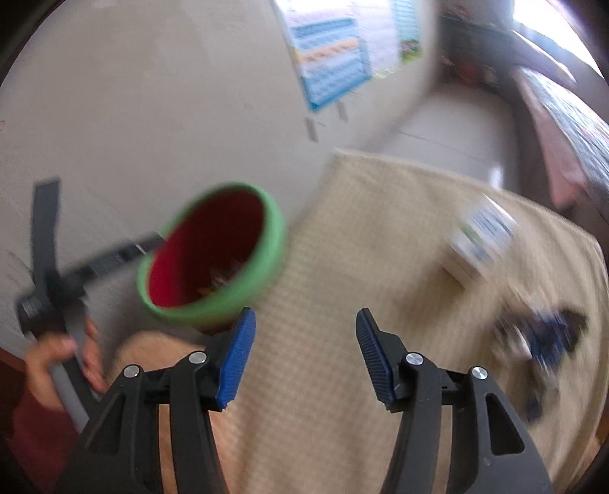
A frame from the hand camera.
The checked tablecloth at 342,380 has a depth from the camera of 20.1 centimetres.
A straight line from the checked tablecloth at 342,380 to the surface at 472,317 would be 15.0 centimetres long.
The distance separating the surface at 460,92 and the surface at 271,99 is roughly 191.6 centimetres.
